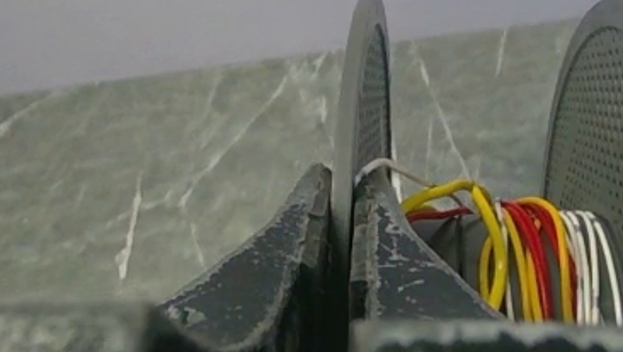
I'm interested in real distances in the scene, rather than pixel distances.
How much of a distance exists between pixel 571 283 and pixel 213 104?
577 millimetres

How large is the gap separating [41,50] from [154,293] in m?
0.281

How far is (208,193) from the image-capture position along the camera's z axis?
0.641 m

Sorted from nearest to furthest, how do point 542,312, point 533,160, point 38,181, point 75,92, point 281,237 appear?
point 281,237
point 542,312
point 533,160
point 38,181
point 75,92

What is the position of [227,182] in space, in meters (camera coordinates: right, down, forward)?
(-0.070, 0.004, 0.644)

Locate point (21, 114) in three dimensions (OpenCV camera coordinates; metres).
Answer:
(-0.279, -0.061, 0.737)

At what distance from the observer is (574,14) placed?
688 mm

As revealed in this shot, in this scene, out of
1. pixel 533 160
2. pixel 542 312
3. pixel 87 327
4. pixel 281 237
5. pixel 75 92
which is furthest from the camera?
pixel 75 92

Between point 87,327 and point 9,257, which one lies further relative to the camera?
point 9,257

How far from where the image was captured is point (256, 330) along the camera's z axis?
2.88 inches

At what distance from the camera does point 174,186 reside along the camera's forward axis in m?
0.652

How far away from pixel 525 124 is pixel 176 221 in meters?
0.307

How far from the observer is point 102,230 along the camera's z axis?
2.094 feet

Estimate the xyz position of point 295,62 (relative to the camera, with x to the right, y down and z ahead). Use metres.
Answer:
(-0.015, -0.112, 0.717)

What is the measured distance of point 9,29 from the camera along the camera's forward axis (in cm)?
69.9

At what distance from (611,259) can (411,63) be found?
551mm

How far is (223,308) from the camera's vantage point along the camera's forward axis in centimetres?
8.2

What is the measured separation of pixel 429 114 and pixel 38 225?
34.9 cm

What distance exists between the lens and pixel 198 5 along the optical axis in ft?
2.228

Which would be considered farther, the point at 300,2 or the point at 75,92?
the point at 75,92

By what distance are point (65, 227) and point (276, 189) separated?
0.592 ft

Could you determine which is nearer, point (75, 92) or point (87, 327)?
point (87, 327)

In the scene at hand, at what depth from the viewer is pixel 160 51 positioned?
2.362 ft
